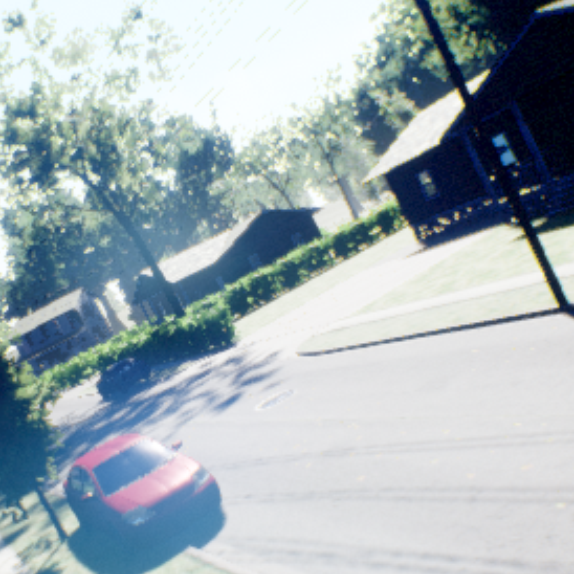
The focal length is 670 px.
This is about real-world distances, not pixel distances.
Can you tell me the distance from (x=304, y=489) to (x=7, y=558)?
314 inches

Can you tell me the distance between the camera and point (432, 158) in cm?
3802

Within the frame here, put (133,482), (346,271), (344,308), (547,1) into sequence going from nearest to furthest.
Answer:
(133,482)
(344,308)
(346,271)
(547,1)

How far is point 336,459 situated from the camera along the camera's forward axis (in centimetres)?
1170

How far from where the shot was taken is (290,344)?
25.9 meters

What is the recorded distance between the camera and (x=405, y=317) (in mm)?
20616

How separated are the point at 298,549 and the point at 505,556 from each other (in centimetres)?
293

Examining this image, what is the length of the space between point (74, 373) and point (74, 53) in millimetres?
33129

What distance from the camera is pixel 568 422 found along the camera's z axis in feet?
31.0

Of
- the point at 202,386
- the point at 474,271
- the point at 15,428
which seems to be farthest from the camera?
the point at 202,386

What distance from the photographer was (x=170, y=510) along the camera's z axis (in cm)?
1075

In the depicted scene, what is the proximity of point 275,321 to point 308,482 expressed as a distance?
24.8 m

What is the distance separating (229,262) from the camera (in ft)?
192

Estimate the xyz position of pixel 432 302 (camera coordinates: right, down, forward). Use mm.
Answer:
(4084, 576, 20943)

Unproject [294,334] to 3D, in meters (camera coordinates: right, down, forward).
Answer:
(0.10, 2.07, 28.26)

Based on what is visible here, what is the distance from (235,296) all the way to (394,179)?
15081 mm

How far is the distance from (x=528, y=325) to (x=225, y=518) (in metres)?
7.44

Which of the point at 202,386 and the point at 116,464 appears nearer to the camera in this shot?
the point at 116,464

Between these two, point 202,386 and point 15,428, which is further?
point 202,386

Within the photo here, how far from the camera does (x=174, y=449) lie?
41.5 feet

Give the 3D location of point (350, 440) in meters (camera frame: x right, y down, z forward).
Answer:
(1.06, 2.83, 12.34)

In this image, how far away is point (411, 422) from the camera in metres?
12.0

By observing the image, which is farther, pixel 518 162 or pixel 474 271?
pixel 518 162
